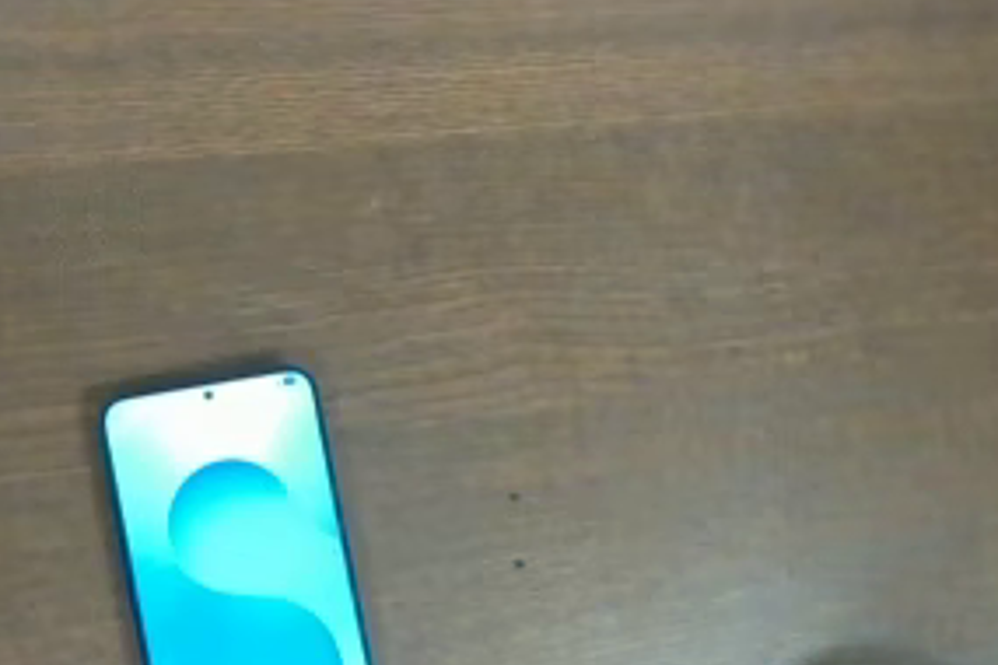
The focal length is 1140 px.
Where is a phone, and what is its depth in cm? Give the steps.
Position in the image: (218, 463)
Endpoints: (141, 633), (354, 591)
Span in pixels = sqrt((354 - 141)**2 + (633 - 591)**2) = 217 px
True span ~ 7.3 cm
Distance = focal length * true span / span in pixels = 1140 * 7.3 / 217 = 38.4 cm
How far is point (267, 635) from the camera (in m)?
0.385
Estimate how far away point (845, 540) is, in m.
0.455
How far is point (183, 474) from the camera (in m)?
0.383
